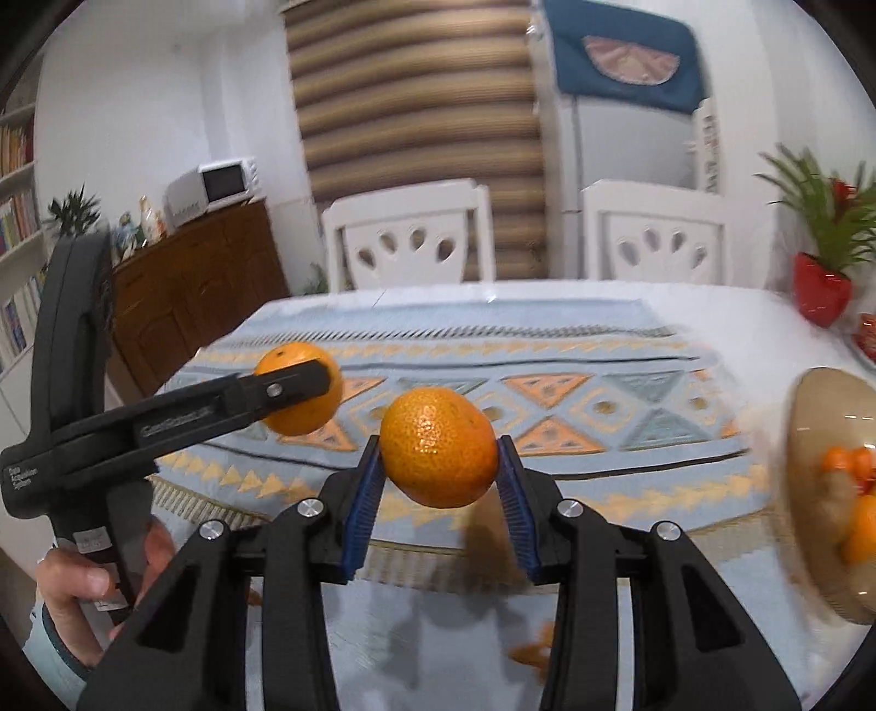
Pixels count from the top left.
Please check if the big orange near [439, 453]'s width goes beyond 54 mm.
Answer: nope
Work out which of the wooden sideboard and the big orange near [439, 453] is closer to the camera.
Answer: the big orange
